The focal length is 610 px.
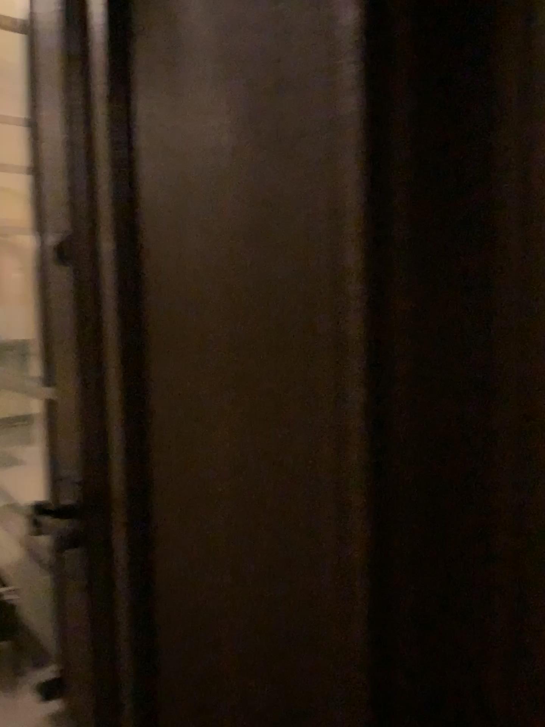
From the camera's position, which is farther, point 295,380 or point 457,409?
point 295,380

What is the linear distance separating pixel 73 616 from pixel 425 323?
89cm

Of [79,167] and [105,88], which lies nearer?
[105,88]

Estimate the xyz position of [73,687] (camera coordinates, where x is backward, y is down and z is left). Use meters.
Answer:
(-1.10, 0.60, 0.36)

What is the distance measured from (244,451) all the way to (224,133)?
1.22 ft

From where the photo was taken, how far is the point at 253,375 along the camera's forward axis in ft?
2.20

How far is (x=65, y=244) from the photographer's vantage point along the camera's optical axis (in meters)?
1.01

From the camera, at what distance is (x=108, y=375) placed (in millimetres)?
881

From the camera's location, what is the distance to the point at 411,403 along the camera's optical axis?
1.79 ft

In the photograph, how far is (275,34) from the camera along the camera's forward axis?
2.04 feet

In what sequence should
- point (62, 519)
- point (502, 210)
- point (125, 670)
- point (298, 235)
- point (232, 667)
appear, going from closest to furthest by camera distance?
point (502, 210) → point (298, 235) → point (232, 667) → point (125, 670) → point (62, 519)

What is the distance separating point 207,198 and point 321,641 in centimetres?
51

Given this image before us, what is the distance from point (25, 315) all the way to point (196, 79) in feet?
1.98

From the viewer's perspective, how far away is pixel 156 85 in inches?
30.7

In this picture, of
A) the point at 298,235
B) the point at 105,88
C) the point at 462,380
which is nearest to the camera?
the point at 462,380

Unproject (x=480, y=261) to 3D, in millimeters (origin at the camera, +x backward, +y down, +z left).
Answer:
(-465, -72, -160)

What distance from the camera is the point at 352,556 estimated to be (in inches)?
23.1

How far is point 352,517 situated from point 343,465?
0.17 ft

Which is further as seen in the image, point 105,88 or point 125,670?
point 125,670

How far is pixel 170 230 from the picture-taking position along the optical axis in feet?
2.56

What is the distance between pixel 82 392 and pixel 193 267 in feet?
1.24

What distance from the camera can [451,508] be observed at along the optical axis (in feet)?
1.66

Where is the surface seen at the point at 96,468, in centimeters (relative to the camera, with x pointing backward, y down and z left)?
(-100, 19, 29)
